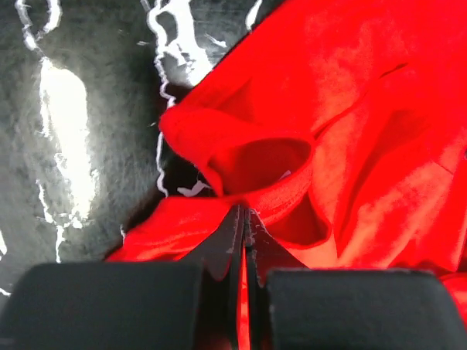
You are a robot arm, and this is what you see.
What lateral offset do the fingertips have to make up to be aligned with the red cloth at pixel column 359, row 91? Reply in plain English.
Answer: For the red cloth: 6.8 cm right.
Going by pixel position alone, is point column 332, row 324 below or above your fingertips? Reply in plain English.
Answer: In the picture, point column 332, row 324 is below the fingertips.
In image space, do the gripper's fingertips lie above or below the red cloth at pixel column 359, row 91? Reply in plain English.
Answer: In the camera image, the gripper's fingertips are below the red cloth at pixel column 359, row 91.
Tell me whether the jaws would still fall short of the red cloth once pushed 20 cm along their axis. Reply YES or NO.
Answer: NO
